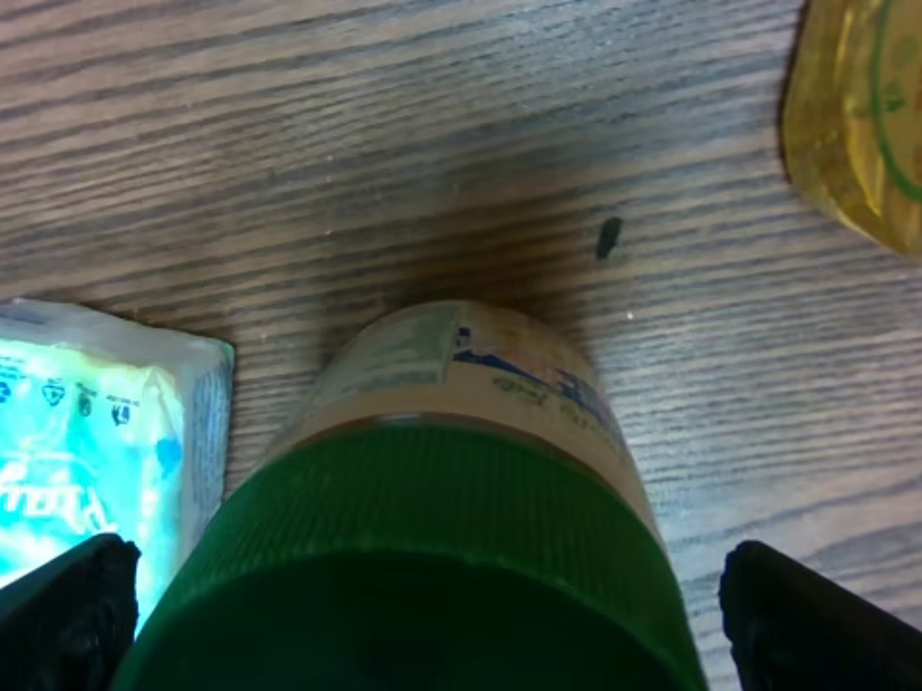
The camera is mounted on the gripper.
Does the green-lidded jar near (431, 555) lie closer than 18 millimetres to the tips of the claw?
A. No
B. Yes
A.
